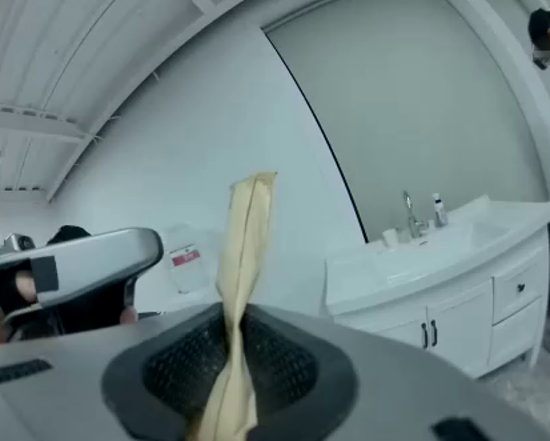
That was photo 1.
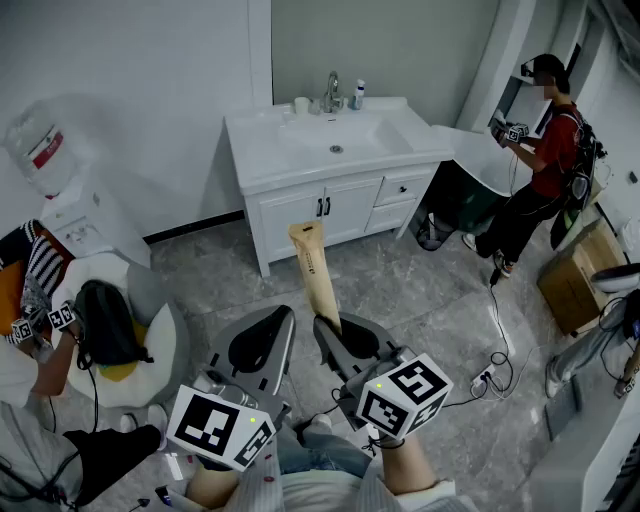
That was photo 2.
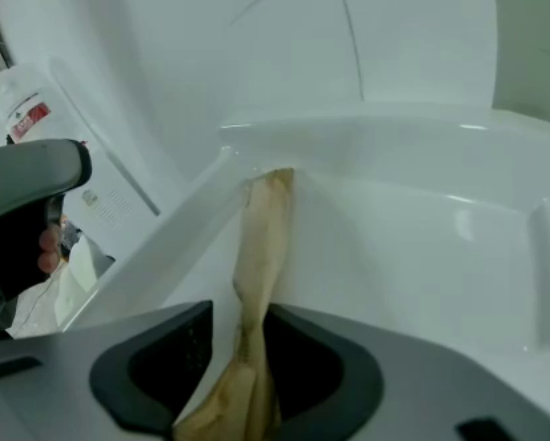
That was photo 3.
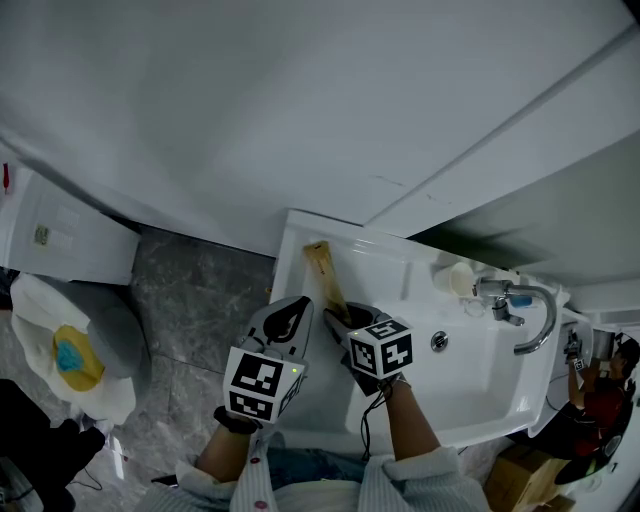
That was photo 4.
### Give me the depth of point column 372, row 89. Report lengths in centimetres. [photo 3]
13 cm

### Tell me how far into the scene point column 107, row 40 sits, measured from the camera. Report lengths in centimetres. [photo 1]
83 cm

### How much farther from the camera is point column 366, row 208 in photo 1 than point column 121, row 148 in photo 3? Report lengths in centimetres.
67 cm

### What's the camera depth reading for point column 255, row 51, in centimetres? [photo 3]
14 cm

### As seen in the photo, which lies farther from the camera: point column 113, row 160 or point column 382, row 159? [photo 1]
Point column 113, row 160

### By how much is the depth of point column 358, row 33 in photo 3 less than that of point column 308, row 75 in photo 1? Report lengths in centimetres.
108 cm

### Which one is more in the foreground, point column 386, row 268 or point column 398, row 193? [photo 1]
Point column 386, row 268

